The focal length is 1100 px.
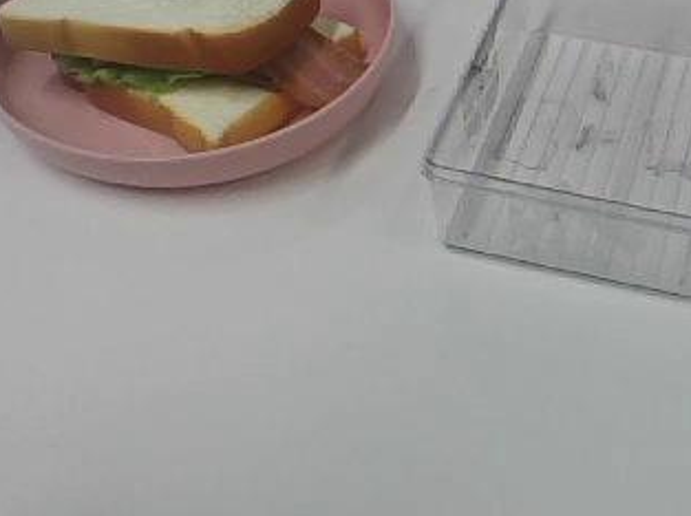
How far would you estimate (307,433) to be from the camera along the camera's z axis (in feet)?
1.399

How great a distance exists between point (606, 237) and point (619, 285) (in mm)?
30

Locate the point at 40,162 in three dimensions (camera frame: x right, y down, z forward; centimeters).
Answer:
(-14.2, -4.4, 54.5)

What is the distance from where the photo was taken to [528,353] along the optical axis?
1.461ft

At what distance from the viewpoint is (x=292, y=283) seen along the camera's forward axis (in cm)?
48.2

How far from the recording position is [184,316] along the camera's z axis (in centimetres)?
47.3

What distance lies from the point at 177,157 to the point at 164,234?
36 millimetres

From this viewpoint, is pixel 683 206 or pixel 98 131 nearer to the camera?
pixel 683 206

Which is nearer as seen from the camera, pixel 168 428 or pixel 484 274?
pixel 168 428

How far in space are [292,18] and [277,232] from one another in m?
0.104

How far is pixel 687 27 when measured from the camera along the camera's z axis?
1.852 feet

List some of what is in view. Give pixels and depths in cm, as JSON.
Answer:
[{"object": "sandwich", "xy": [186, 25], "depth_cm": 51.9}]

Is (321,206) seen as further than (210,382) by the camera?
Yes

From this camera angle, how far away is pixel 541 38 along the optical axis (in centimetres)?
59.1

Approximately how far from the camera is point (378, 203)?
513mm

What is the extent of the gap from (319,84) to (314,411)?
17.5cm

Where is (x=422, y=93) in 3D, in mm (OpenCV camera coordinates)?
(40, -84, 566)

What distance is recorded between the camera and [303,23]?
541mm
